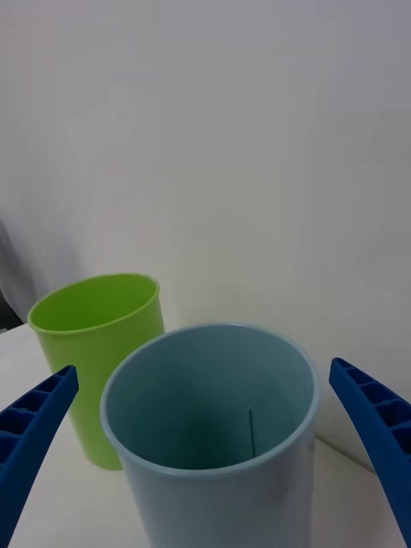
Prompt: Where along the depth axis is the light blue bin seen at <214, 496>, counting from the camera?
Response: 195 mm

Prompt: If I'm looking through this camera, how far away is pixel <209, 497>?
Response: 196 mm

Prompt: how far away is pixel <247, 3> from the camera in this shot
Response: 319 mm

Prompt: distance camera pixel <308, 509>
Response: 249 mm

Prompt: Determine the distance from pixel <235, 521> to the light blue bin seen at <214, 496>.
Response: 32 mm

Prompt: What's the as-the-crow-flies distance from pixel <209, 497> to pixel <308, 509>?
Response: 103 mm

Prompt: From where this photo was taken, how far away is pixel <302, 351>?
Response: 275 mm

